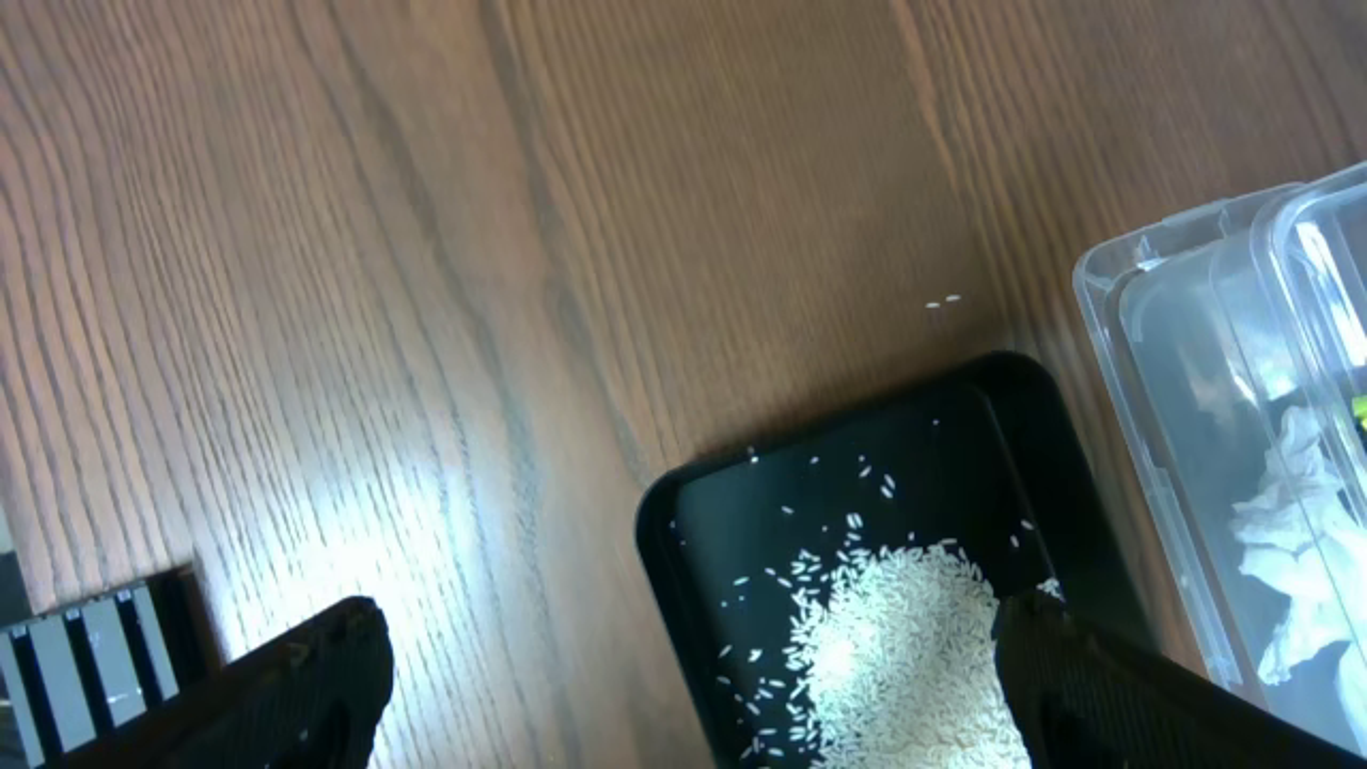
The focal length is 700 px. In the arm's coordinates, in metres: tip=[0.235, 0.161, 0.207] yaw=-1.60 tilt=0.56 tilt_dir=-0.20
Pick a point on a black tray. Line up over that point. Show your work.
Black tray: pixel (970, 438)
Spot straight below the gripper: (635, 508)
Offset right in the picture ≈ 0.154 m
Offset up in the picture ≈ 0.032 m
Picture right, in the arm's axes = (cos(yaw), sin(yaw)) = (cos(-1.60), sin(-1.60)) = (-0.029, -1.000)
Picture up, in the arm's axes = (-sin(yaw), cos(yaw)) = (1.000, -0.029)
Move = offset right × picture right + offset up × picture up = 0.154 × (-0.029, -1.000) + 0.032 × (1.000, -0.029) = (0.028, -0.155) m
Target = tip + move = (0.235, 0.161) + (0.028, -0.155) = (0.263, 0.006) m
Length of the move = √(0.028² + (-0.155)²) = 0.158 m
Already lined up (within 0.02 m)? 0.158 ≥ 0.02, so no
